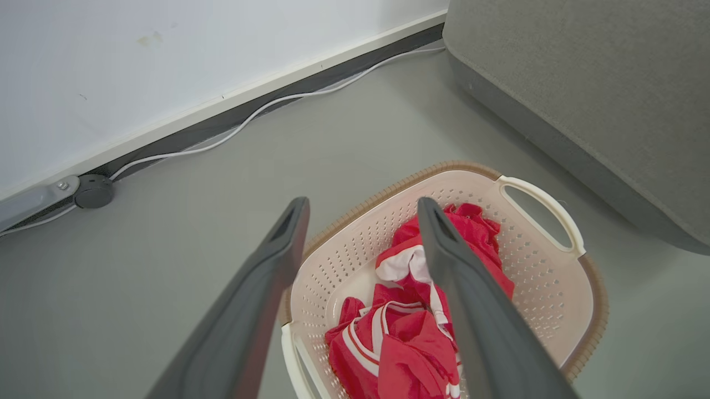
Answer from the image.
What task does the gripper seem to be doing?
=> Picking up laundry
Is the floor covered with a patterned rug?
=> No, the floor is plain grey with no patterned rug.
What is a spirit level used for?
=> A spirit level is used to check whether a surface is perfectly horizontal or vertical.
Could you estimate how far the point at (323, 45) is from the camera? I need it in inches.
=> 19.1 inches.
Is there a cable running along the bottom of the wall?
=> Yes, a cable runs along the bottom of the wall.
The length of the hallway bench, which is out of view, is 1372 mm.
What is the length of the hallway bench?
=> The hallway bench is 1372 mm long.
